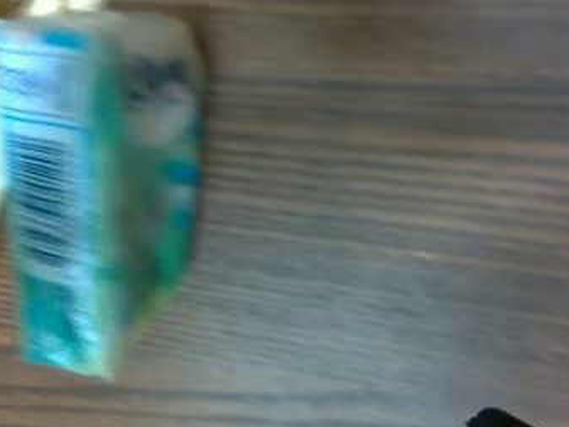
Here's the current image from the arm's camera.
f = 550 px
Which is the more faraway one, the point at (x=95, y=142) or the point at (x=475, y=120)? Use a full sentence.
Depth comparison of the point at (x=95, y=142) and the point at (x=475, y=120): the farther is the point at (x=475, y=120).

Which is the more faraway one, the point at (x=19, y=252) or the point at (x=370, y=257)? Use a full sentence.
Depth comparison of the point at (x=19, y=252) and the point at (x=370, y=257): the farther is the point at (x=370, y=257).

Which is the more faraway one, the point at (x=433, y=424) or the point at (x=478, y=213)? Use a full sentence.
Depth comparison of the point at (x=433, y=424) and the point at (x=478, y=213): the farther is the point at (x=433, y=424).

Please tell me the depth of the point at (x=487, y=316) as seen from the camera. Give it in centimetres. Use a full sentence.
The camera sees the point at (x=487, y=316) at a depth of 15.4 centimeters.

